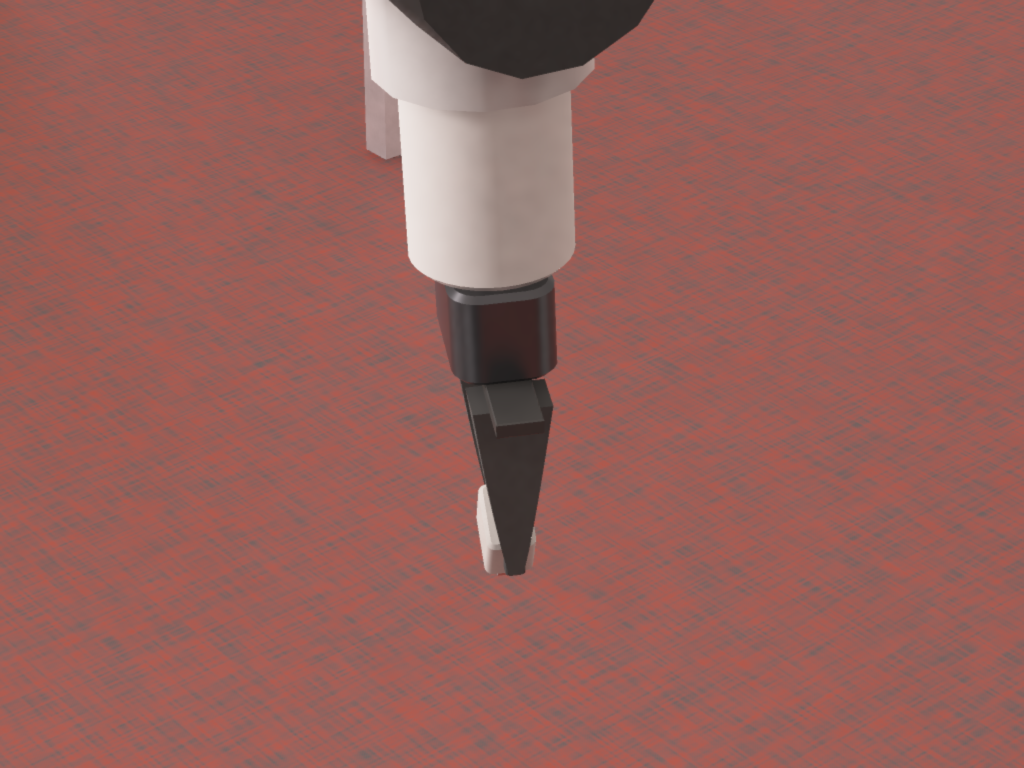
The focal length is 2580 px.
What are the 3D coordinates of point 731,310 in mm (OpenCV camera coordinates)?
(261, -87, 3065)

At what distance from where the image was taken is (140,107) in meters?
3.564

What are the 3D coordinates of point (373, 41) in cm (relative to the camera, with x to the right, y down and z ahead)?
(-4.8, -11.9, 89.8)

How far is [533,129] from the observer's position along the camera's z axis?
35.56 inches

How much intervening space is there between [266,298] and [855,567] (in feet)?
2.804

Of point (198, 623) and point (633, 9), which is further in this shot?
point (198, 623)

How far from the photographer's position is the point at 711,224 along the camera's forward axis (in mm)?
3260

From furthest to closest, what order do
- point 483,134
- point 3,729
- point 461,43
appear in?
point 3,729 → point 483,134 → point 461,43

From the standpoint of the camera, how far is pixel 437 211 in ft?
3.020

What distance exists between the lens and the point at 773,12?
387.0 centimetres

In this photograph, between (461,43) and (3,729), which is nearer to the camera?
(461,43)

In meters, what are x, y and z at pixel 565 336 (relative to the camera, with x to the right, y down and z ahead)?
(0.062, -0.055, 3.009)

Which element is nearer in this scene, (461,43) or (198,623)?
(461,43)

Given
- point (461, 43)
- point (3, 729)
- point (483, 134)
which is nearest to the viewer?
point (461, 43)

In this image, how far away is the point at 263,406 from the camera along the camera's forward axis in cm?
286.9

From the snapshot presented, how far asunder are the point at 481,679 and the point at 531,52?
162.7 centimetres

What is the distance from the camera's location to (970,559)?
2613 millimetres

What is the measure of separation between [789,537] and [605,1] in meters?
1.825

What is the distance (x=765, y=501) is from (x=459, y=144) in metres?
1.837

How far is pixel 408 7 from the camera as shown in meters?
0.840

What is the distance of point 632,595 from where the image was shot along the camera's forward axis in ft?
8.386

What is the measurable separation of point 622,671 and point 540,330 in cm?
153.8

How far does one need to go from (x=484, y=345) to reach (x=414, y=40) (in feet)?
0.401
